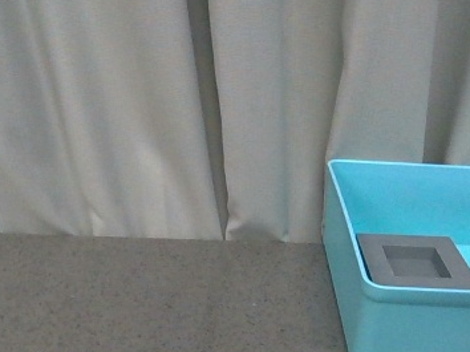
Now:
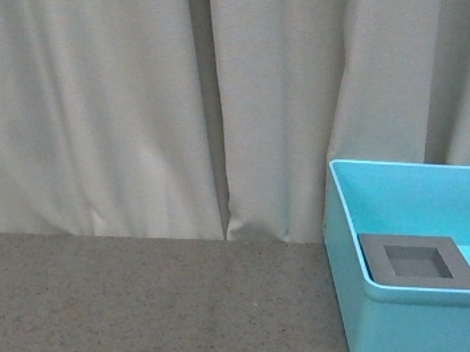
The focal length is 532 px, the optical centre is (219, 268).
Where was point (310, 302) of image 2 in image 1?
[308, 302]
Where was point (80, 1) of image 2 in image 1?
[78, 2]
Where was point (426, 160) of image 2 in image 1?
[425, 159]
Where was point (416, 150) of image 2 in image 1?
[414, 149]
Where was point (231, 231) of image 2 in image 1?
[230, 231]
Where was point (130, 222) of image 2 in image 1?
[129, 222]
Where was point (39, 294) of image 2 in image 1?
[37, 294]
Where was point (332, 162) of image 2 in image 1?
[331, 162]
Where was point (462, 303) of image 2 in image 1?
[461, 303]
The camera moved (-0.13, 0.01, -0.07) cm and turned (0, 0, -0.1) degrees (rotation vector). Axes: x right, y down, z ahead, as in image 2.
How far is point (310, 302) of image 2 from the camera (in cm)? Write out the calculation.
Same point in image 1: (308, 302)
Lens distortion: small
Corrected for the turn = (308, 302) rotated by (0, 0, 0.1) degrees = (308, 302)
Shift in x = 308 − 310 = -2 px, too small to triangulate
Estimated depth ≈ 55.2 cm
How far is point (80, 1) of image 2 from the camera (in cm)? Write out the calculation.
Same point in image 1: (78, 2)
Lens distortion: small
Corrected for the turn = (78, 2) rotated by (0, 0, 0.1) degrees = (78, 2)
Shift in x = 78 − 80 = -2 px, too small to triangulate
Estimated depth ≈ 51.5 cm
